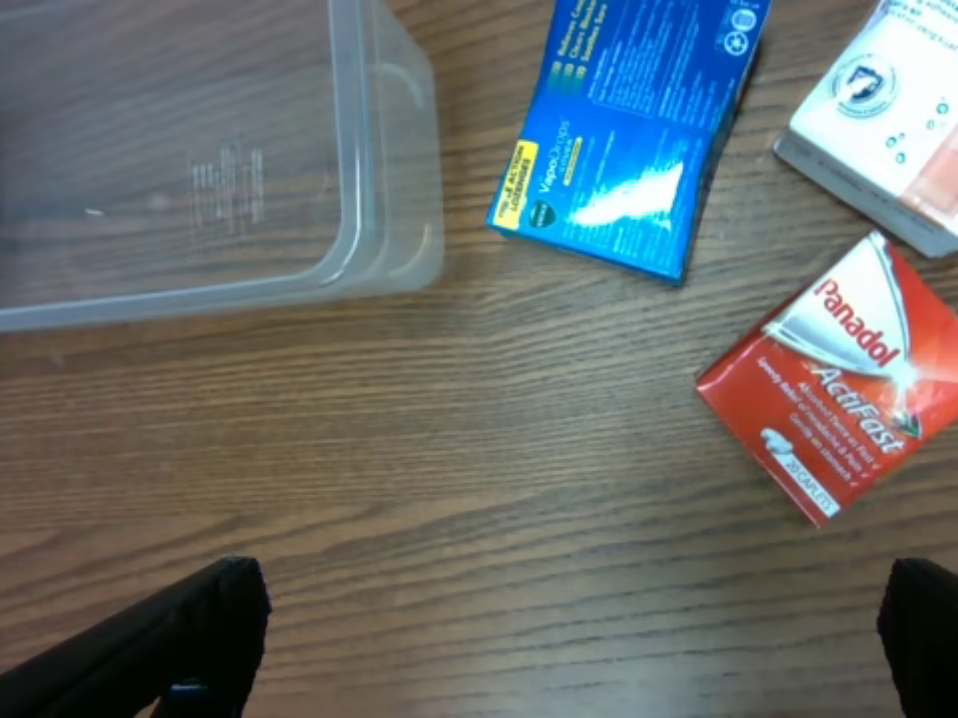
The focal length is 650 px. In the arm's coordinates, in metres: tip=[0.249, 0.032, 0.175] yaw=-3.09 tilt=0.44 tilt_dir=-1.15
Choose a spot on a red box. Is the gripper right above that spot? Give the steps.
Red box: at (861, 367)
Where the gripper would land: (640, 430)
Gap right in the picture ≈ 0.082 m
Gap up in the picture ≈ 0.029 m
Picture right, in the arm's axes = (cos(yaw), sin(yaw)) = (cos(-3.09), sin(-3.09)) = (-0.999, -0.052)
Picture up, in the arm's axes = (-sin(yaw), cos(yaw)) = (0.052, -0.999)
Move = gap right × picture right + gap up × picture up = 0.082 × (-0.999, -0.052) + 0.029 × (0.052, -0.999) = (-0.080, -0.033) m
New position = tip + move = (0.249, 0.032) + (-0.080, -0.033) = (0.169, -0.001) m
Distance to move = √((-0.080)² + (-0.033)²) = 0.087 m
Lined up (within 0.02 m)? 0.087 ≥ 0.02, so no
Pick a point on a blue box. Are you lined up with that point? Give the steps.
Blue box: at (647, 58)
Where the gripper would land: (640, 430)
Gap right in the picture ≈ 0.004 m
Gap up in the picture ≈ 0.146 m
Picture right, in the arm's axes = (cos(yaw), sin(yaw)) = (cos(-3.09), sin(-3.09)) = (-0.999, -0.052)
Picture up, in the arm's axes = (-sin(yaw), cos(yaw)) = (0.052, -0.999)
Move = gap right × picture right + gap up × picture up = 0.004 × (-0.999, -0.052) + 0.146 × (0.052, -0.999) = (0.004, -0.146) m
New position = tip + move = (0.249, 0.032) + (0.004, -0.146) = (0.253, -0.114) m
Distance to move = √(0.004² + (-0.146)²) = 0.146 m
Lined up (within 0.02 m)? 0.146 ≥ 0.02, so no
